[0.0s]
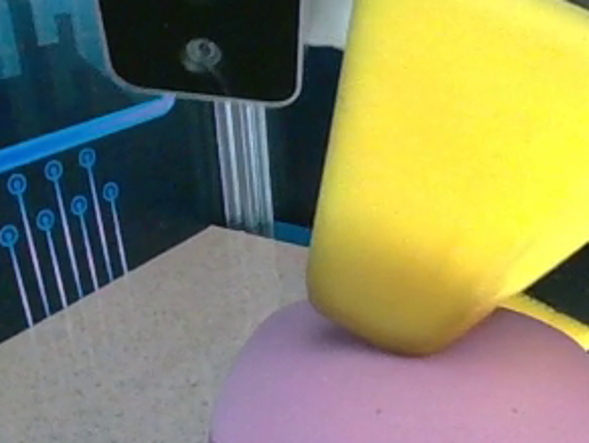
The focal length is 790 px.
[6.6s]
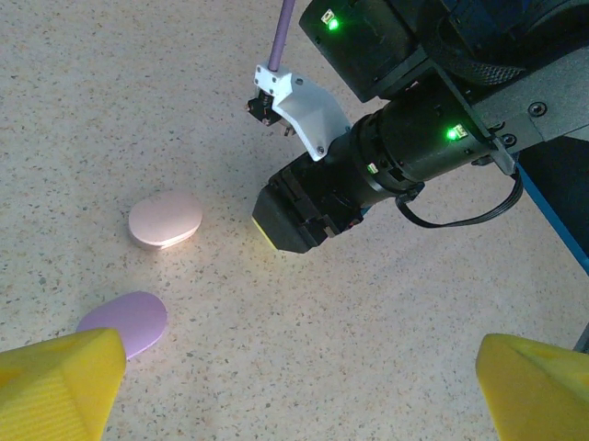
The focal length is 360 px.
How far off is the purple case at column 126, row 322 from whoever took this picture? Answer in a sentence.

In this image, the depth of the purple case at column 126, row 322 is roughly 242 mm.

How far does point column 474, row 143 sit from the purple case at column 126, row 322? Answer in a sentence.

As the crow flies, the purple case at column 126, row 322 to point column 474, row 143 is 242 mm.

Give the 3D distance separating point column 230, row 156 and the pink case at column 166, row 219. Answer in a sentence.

The vector from point column 230, row 156 to the pink case at column 166, row 219 has a length of 110 mm.

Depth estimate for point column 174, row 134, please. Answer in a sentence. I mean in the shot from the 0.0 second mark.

From where the picture was taken, point column 174, row 134 is about 813 mm away.

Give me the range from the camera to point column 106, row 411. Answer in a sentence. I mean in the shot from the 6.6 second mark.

Looking through the camera, point column 106, row 411 is about 83 mm away.

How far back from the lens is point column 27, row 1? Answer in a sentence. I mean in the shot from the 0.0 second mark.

The camera sees point column 27, row 1 at a depth of 655 mm.

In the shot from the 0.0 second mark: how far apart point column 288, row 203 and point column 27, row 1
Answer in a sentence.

The 3D distance between point column 288, row 203 and point column 27, row 1 comes to 354 mm.

